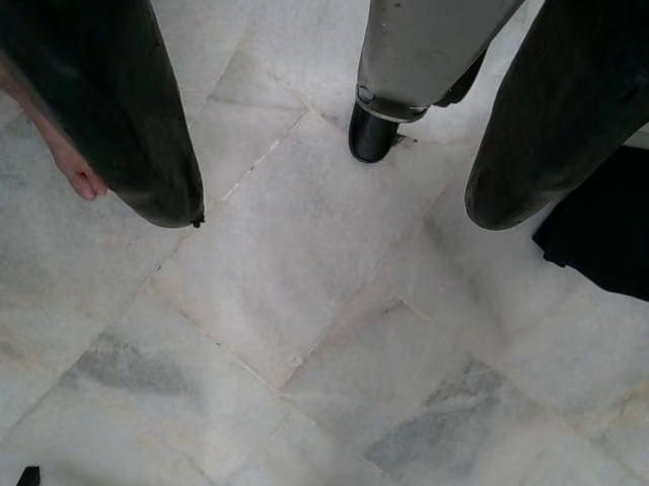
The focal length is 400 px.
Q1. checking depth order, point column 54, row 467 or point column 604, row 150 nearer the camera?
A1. Point column 604, row 150

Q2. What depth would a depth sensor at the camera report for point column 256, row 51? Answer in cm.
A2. 61.5 cm

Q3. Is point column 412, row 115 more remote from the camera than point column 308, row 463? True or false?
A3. False

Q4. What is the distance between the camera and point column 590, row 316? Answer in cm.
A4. 65.5 cm

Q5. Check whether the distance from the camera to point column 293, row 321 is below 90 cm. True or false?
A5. True

